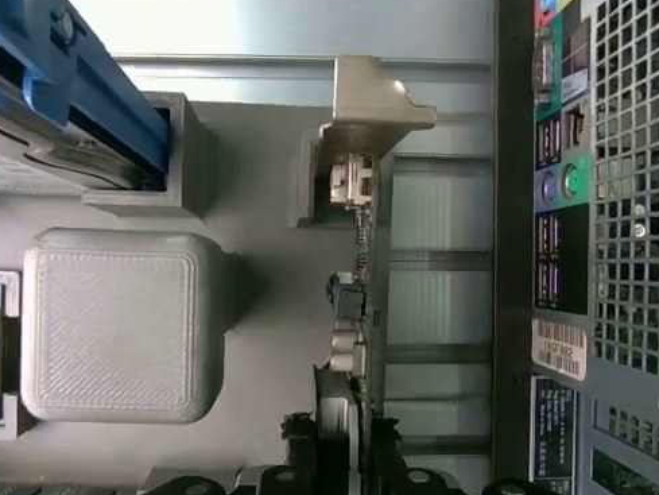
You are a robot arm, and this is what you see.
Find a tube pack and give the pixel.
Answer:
The camera can't see the tube pack from here.
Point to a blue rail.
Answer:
x=78, y=70
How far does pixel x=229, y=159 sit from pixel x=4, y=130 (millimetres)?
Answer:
120 mm.
